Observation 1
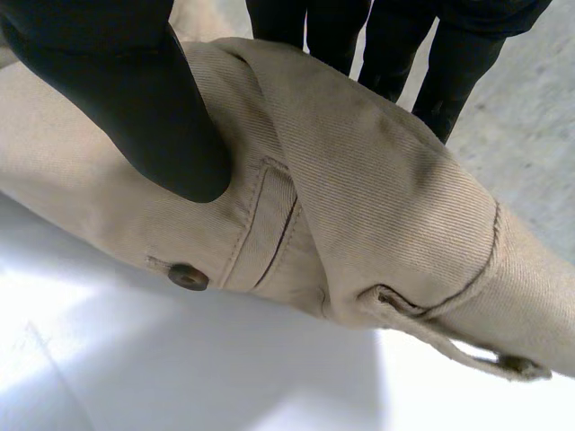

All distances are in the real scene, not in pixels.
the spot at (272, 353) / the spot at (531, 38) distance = 532 millimeters
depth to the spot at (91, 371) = 131 millimeters
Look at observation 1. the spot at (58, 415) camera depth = 117 millimeters
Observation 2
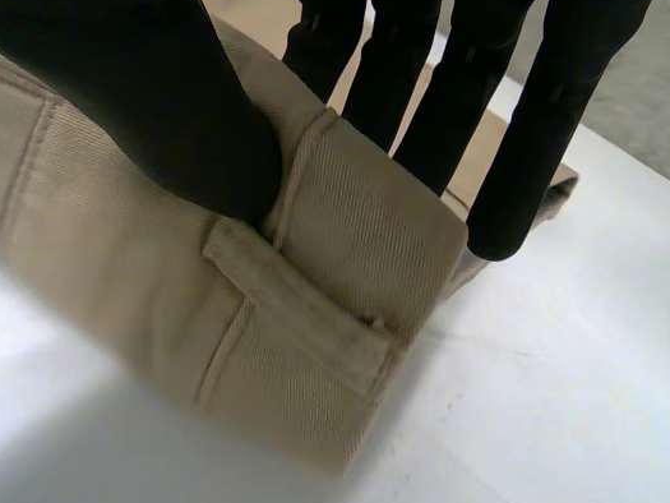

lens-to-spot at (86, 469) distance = 122 millimeters
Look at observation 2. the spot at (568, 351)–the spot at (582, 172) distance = 270 millimeters
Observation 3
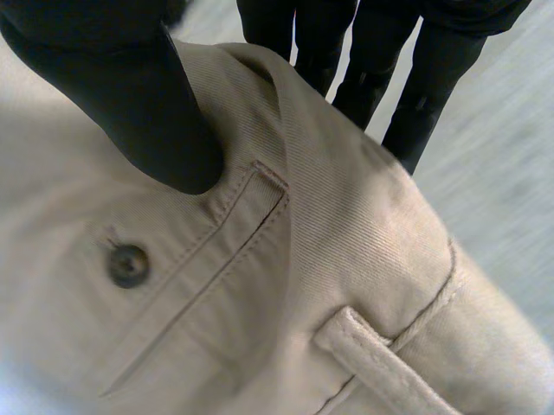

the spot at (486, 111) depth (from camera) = 518 millimeters
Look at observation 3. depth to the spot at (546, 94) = 486 millimeters
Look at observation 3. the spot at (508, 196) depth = 497 millimeters
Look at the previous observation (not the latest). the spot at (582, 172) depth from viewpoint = 443 millimeters
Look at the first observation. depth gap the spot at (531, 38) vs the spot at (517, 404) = 201 millimeters
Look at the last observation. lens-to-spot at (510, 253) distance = 489 millimeters
